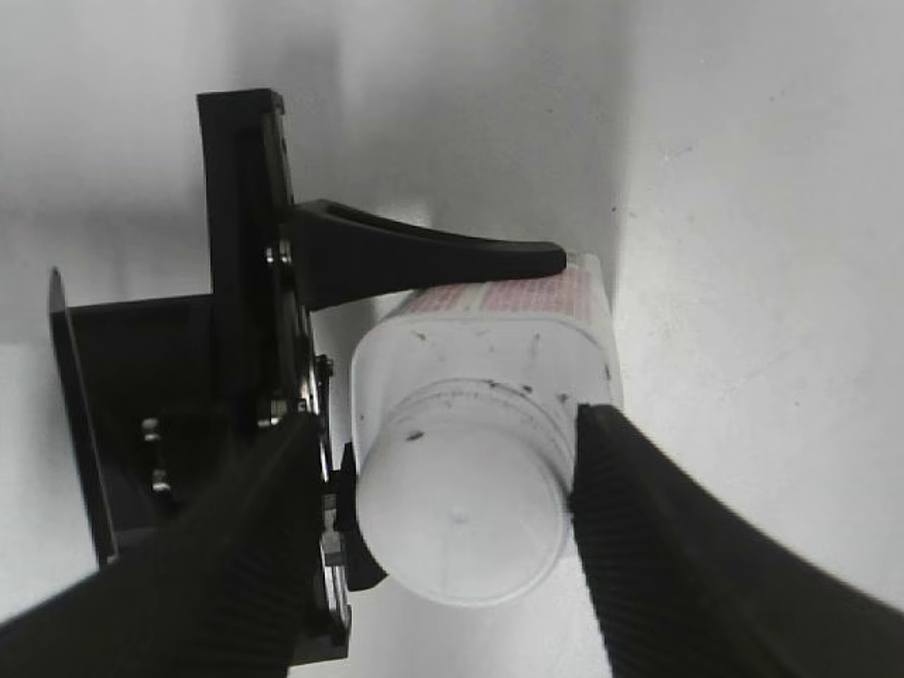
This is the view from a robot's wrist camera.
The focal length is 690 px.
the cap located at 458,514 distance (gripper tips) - 9 mm.
